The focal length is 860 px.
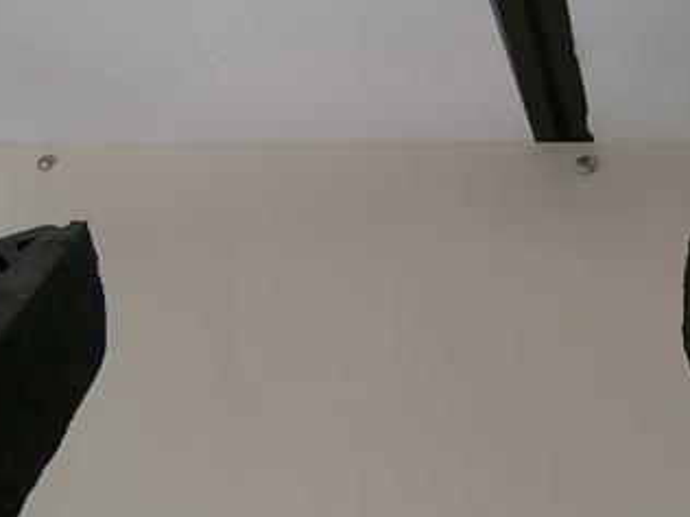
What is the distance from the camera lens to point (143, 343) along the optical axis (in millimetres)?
603

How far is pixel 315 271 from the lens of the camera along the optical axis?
582 millimetres

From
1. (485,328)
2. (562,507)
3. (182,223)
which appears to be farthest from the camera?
(182,223)

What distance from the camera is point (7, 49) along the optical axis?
613 mm

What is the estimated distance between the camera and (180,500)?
0.537 meters

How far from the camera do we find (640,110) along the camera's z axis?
512 millimetres

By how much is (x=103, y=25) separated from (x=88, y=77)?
68mm

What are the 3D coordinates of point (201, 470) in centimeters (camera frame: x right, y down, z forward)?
(-8.4, 12.6, 54.2)

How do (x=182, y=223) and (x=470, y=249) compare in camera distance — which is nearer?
(x=470, y=249)

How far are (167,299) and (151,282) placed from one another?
0.070 ft

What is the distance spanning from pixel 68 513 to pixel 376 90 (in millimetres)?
325

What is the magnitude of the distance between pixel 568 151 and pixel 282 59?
197 mm

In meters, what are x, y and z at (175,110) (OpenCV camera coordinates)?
(-0.122, -0.109, 0.638)

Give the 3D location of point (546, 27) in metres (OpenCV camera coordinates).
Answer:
(0.113, -0.130, 0.464)

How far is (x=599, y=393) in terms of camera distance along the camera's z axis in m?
0.475

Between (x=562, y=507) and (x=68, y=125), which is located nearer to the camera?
(x=562, y=507)

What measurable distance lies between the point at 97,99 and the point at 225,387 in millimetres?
241

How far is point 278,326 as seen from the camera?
57.2 cm

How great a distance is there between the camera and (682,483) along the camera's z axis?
0.437 m

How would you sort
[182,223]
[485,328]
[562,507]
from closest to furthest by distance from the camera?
[562,507]
[485,328]
[182,223]

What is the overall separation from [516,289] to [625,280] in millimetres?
66

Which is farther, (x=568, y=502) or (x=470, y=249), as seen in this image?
(x=470, y=249)

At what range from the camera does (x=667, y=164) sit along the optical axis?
1.722ft
